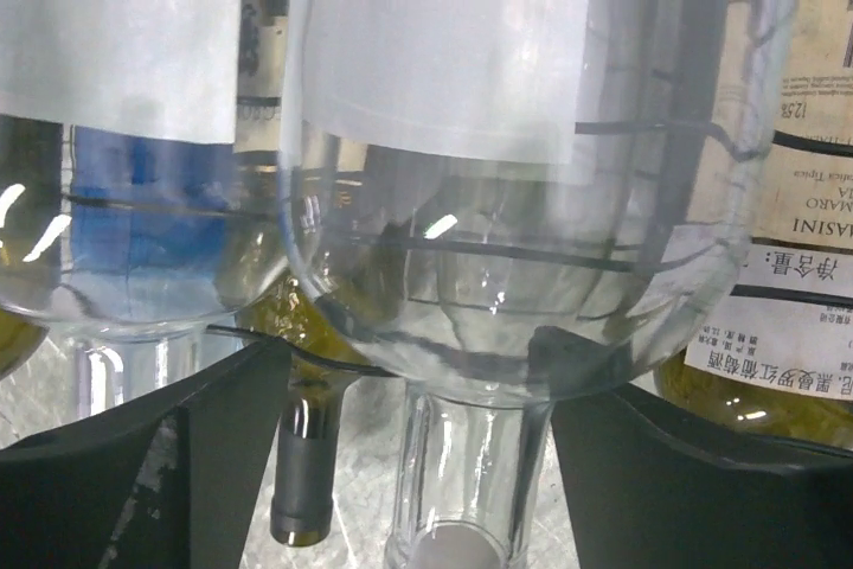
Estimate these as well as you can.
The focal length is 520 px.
The gripper must shift which way to line up with the bottle at pixel (780, 372), left or right?
Right
